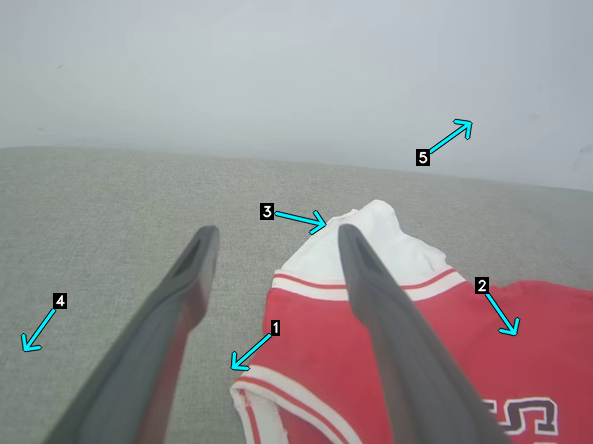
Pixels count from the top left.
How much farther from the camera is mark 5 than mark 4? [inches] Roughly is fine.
about 16 in
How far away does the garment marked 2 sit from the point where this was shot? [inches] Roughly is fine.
about 10 in
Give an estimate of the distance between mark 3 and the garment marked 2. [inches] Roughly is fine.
about 8 in
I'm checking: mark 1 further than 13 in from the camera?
no
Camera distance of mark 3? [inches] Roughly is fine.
about 13 in
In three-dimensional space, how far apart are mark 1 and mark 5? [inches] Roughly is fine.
about 24 in
